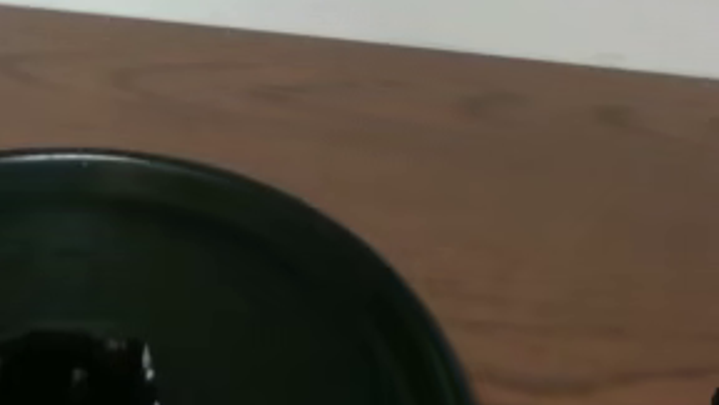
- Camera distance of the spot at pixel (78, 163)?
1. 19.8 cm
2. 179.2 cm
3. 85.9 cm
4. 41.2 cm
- 4
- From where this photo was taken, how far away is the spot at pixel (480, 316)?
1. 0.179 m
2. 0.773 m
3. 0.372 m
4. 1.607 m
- 3
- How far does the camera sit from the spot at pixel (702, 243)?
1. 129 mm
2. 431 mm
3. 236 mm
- 2
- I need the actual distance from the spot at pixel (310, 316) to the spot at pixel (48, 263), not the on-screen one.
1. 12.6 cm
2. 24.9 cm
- 1
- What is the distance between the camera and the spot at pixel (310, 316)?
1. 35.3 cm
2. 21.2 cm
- 1
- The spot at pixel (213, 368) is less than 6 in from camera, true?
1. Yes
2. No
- 2
